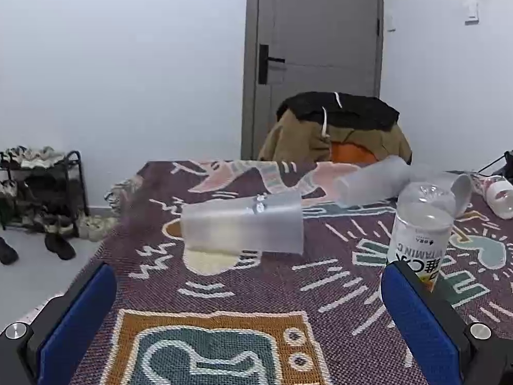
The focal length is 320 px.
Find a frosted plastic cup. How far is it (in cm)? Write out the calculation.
Location: (262, 221)
Edges: (181, 222), (302, 222)
Apparent size = 302 - 181 = 121 px
Real size ≈ 15.3 cm
Depth = focal length · real size / apparent size = 320 · 15.3 / 121 = 40.5 cm
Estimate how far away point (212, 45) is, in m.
1.75
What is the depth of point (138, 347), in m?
0.24
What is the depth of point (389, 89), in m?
1.80
